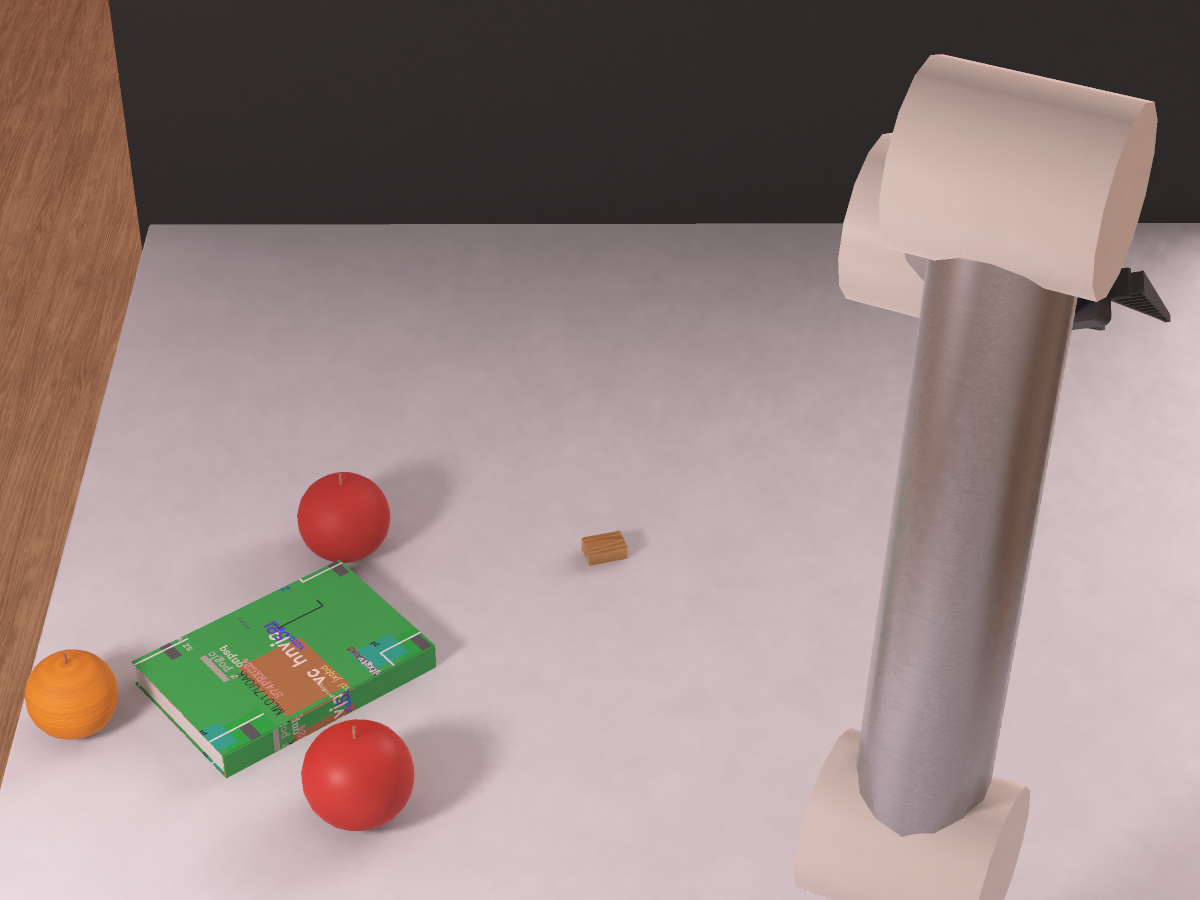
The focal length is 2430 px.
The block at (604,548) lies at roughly 2.0 meters from the camera.
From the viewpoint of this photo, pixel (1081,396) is 2.2 meters away.
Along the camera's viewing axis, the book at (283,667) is 1.9 meters out.
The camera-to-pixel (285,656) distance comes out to 1.9 meters.
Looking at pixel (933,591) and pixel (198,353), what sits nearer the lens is pixel (933,591).
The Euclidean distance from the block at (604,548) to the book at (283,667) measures 0.3 meters.
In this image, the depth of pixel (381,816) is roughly 1.8 meters.
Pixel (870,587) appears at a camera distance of 2.0 meters.
